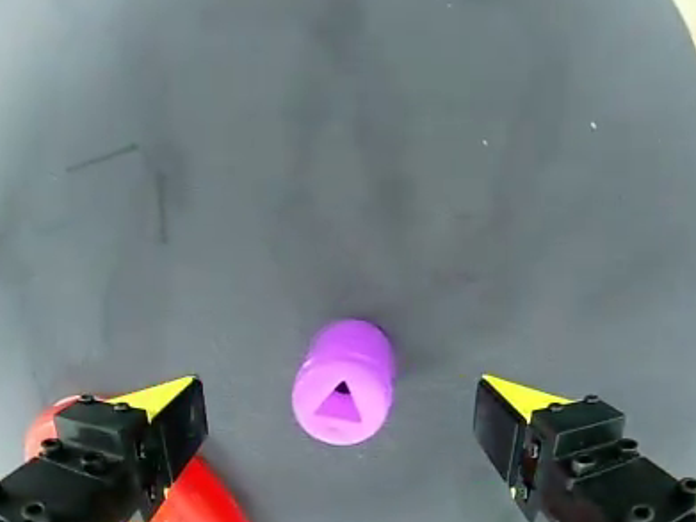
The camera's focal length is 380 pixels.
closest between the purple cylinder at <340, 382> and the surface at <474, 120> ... the purple cylinder at <340, 382>
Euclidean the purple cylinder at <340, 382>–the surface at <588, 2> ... 22.6 cm
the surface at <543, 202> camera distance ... 14.9 cm
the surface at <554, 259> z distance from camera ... 14.9 cm
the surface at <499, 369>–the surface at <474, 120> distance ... 11.1 cm
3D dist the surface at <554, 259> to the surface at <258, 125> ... 14.5 cm
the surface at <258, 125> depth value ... 16.0 cm
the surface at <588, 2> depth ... 13.9 cm
